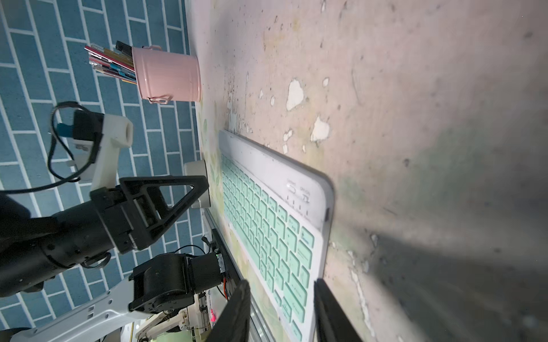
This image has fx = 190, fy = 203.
**Question:** Move the jaws to point at the pink pencil cup seen at (x=166, y=71): how far each way?
**Answer:** 21.8 cm left and 9.2 cm up to line up with the pink pencil cup seen at (x=166, y=71).

**Question:** In the approach direction, what's the distance between the fingertips and the pink pencil cup seen at (x=166, y=71)?
**Answer:** 35.8 cm.

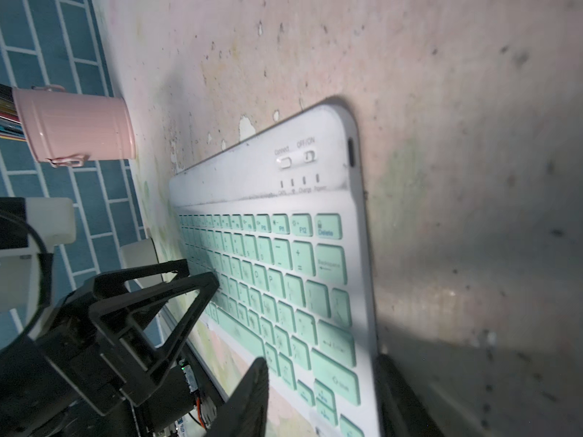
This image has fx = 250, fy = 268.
**Question:** Move the jaws to point at the white keyboard seen at (x=268, y=204): how far each way?
**Answer:** 2.4 cm left and 4.2 cm up to line up with the white keyboard seen at (x=268, y=204).

**Question:** In the approach direction, what's the distance between the fingertips and the white keyboard seen at (x=268, y=204)?
**Answer:** 5.2 cm.

